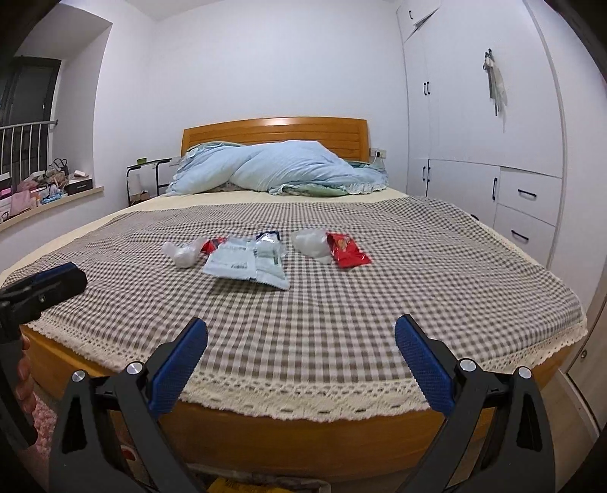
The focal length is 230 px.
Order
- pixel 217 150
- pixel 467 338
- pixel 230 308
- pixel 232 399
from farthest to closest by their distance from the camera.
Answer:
pixel 217 150 > pixel 230 308 > pixel 467 338 > pixel 232 399

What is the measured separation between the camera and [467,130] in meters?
1.038

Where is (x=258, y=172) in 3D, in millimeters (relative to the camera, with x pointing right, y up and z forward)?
(-255, 463, 1309)

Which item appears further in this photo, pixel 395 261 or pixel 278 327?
pixel 395 261

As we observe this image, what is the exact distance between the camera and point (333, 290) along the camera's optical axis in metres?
0.327

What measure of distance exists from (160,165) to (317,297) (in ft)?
6.974

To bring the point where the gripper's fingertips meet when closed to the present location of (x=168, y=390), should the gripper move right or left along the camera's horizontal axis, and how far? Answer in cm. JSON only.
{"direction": "left", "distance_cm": 4.9}

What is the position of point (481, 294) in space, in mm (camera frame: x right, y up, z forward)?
(282, -68, 283)

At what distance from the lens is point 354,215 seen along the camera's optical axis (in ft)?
2.446

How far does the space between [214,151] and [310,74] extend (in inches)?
46.52

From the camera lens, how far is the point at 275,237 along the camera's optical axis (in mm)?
438

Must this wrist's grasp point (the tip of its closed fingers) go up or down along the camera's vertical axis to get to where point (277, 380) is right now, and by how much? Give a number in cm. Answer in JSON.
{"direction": "down", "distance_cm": 7.8}

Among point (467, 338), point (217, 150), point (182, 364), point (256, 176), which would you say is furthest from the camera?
point (217, 150)

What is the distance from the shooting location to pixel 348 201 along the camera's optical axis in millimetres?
1019

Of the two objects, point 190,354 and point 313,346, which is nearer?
point 190,354

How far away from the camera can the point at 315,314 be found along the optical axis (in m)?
0.270

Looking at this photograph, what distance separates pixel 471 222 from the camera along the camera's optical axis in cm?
58.1

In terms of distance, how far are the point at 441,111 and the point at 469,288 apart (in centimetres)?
165.5

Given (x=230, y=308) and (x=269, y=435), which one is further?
(x=230, y=308)

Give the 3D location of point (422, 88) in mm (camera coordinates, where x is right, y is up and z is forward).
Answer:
(1041, 1412, 1461)

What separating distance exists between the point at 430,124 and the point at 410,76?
66.1cm

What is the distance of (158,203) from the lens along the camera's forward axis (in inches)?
47.97

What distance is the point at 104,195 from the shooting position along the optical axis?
1.457 meters

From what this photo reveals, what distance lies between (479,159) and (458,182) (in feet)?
0.892

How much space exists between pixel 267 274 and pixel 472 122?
148.5cm

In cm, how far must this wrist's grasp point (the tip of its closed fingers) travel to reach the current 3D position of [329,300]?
17.9

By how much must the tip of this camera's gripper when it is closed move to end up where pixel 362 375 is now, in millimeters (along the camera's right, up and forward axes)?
(54, -76, 58)
